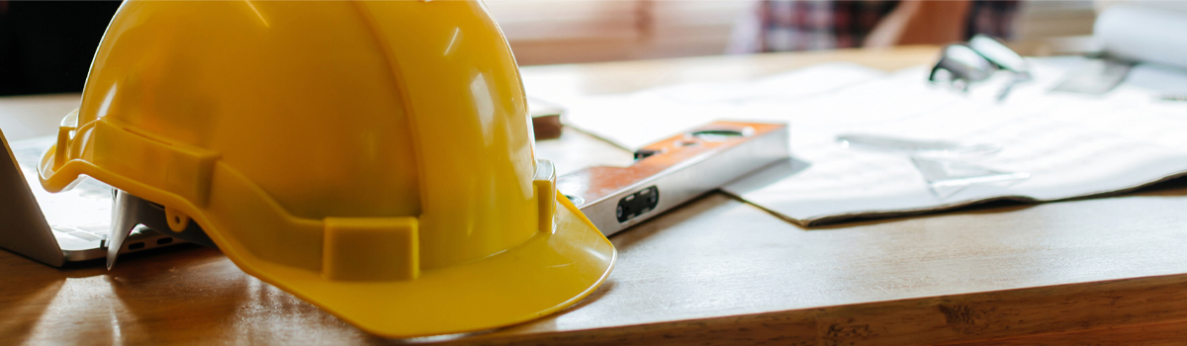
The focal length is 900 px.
So how long's the hard hat brim at column 423, row 296?
=> ~270 millimetres
Is the hard hat brim at column 423, row 296 or is the eyeglasses at column 979, row 64 the farther one from the camera?
=> the eyeglasses
